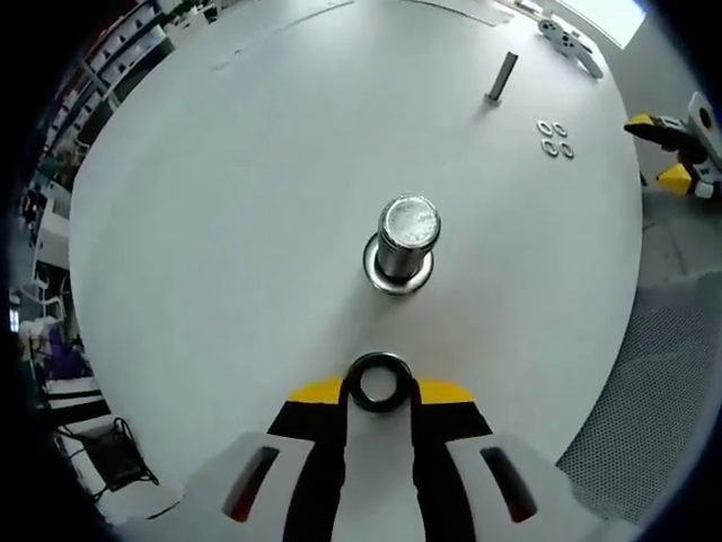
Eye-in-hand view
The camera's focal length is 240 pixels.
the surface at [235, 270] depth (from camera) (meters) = 0.137
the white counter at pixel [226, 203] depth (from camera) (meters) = 0.145
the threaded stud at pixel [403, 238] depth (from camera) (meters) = 0.069
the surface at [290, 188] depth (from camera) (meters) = 0.146
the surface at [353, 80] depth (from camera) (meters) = 0.164
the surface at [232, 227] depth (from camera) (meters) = 0.142
